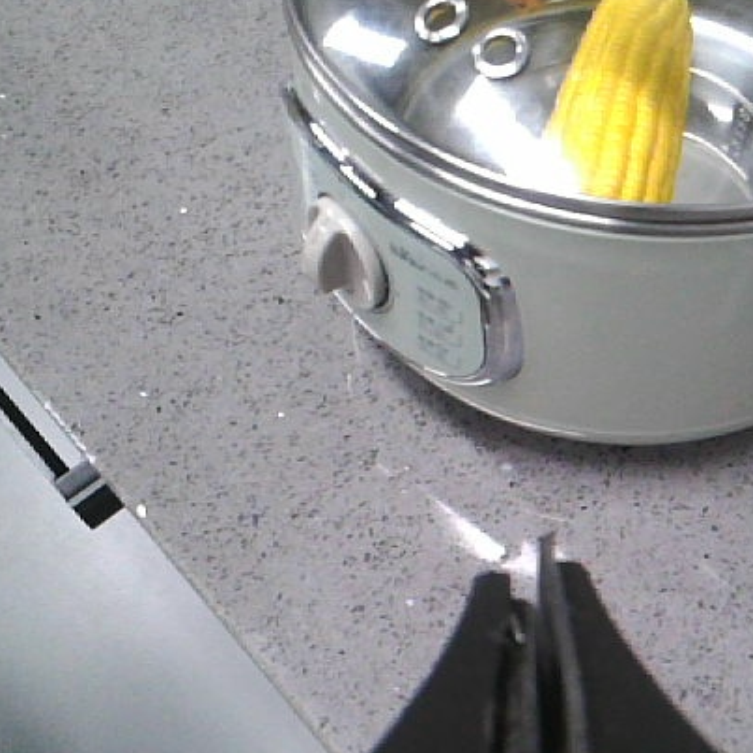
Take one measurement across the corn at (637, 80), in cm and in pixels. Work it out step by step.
Physical size ≈ 4.5 cm
Opposite edges: (567, 71), (689, 87)
Apparent size = √((689 − 567)² + (87 − 71)²) = 123 px
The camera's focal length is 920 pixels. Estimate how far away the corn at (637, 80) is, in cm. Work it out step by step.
Depth = focal length × physical size ÷ apparent size = 920 × 4.5 ÷ 123 = 33.7 cm
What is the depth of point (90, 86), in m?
0.464
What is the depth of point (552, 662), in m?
0.092
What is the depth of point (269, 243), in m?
0.410
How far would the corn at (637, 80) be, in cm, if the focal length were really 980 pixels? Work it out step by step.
Depth = focal length × physical size ÷ apparent size = 980 × 4.5 ÷ 123 = 35.9 cm
